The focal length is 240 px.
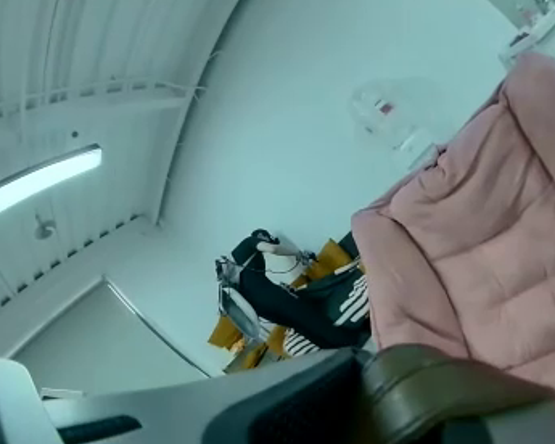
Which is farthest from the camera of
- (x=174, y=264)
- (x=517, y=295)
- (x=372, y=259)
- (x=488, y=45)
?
(x=174, y=264)

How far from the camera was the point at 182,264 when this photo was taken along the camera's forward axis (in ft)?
11.106

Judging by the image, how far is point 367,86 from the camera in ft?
4.527

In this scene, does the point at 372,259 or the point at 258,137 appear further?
the point at 258,137

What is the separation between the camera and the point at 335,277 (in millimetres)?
1985

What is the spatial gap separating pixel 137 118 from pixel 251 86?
1157 millimetres

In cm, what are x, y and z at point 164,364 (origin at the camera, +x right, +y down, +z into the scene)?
(-143.5, 164.7, 268.5)

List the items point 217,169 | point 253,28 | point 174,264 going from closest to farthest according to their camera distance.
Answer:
point 253,28 < point 217,169 < point 174,264

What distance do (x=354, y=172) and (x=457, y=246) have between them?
148.9 cm

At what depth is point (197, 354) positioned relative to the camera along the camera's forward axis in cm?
273.5

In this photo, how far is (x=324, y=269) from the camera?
7.109 feet

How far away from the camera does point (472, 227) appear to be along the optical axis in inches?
15.88

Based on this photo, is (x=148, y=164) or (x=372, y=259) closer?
(x=372, y=259)

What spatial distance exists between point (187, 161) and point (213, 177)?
0.412 meters

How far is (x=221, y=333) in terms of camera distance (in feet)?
9.476

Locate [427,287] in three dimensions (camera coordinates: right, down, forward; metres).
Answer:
(0.339, 0.153, 0.474)

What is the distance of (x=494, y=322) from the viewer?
0.348 metres

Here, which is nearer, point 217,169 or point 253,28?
point 253,28

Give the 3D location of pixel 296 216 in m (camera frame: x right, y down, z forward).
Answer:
(0.177, -0.054, 2.296)

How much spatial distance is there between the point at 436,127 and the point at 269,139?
4.501 feet

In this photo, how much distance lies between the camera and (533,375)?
24.3cm

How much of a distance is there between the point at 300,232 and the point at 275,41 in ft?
5.547

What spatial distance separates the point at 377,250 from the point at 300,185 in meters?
1.637
